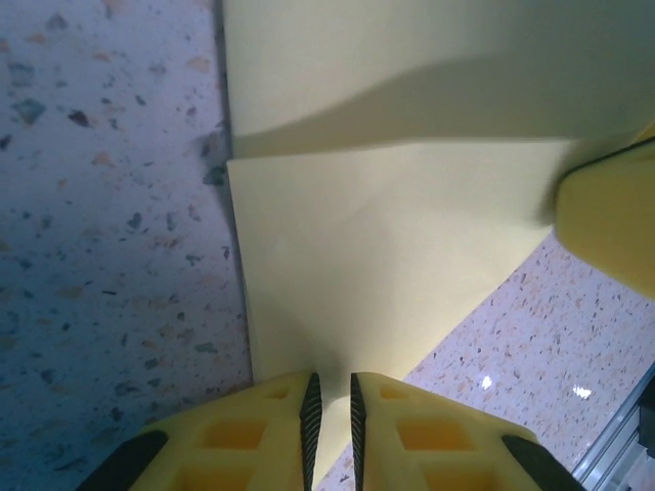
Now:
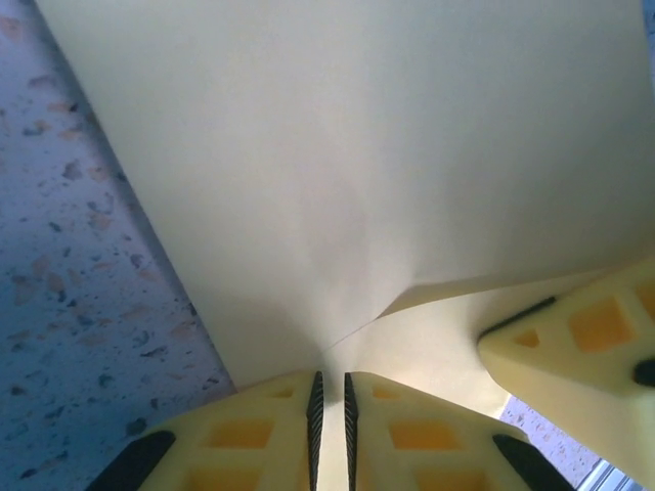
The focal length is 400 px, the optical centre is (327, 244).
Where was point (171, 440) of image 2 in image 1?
on the gripper
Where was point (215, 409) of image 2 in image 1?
on the gripper
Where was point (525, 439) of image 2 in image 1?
on the gripper
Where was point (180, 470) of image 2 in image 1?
on the gripper
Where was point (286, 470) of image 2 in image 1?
on the gripper
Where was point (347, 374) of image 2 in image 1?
on the gripper
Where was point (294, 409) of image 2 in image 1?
on the gripper
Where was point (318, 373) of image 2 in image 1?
on the gripper
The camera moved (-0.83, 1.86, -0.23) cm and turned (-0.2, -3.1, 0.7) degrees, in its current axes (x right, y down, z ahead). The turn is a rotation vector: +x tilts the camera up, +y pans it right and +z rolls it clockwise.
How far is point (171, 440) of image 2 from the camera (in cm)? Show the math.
Match in image 1: it moves with the camera, so can't triangulate
Depth by eye ≈ 6.1 cm
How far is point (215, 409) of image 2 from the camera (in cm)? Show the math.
Match in image 1: it moves with the camera, so can't triangulate
Depth by eye ≈ 7.0 cm
